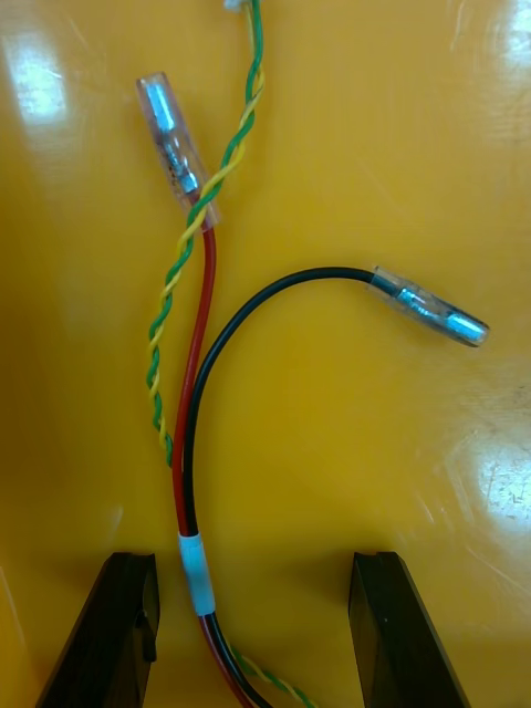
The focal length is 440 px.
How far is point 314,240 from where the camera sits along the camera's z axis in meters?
0.076

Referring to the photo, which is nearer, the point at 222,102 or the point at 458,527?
the point at 222,102

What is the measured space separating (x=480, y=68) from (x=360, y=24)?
0.020 metres

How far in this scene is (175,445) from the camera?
8.8 centimetres

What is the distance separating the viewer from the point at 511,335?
0.081m

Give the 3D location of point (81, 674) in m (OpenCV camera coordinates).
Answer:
(-0.028, 0.052, 0.070)

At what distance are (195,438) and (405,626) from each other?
0.171ft

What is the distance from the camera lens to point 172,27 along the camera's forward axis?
0.066 m

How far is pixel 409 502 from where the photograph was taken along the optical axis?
93 millimetres

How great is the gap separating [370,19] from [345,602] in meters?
0.116

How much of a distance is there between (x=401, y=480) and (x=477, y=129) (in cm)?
6.7

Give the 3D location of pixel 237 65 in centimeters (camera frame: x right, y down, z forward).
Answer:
(-0.3, -4.5, 6.8)

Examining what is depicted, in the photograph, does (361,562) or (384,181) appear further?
(361,562)

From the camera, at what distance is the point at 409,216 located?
0.244 ft

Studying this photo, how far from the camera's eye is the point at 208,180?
0.235 ft

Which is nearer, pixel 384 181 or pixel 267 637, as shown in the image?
pixel 384 181

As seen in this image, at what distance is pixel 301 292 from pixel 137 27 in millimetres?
49

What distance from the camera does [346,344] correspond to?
0.270 feet

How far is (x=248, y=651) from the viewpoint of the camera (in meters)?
0.109

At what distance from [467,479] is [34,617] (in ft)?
0.351

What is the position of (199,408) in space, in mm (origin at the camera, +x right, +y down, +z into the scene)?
(-11, 11, 87)
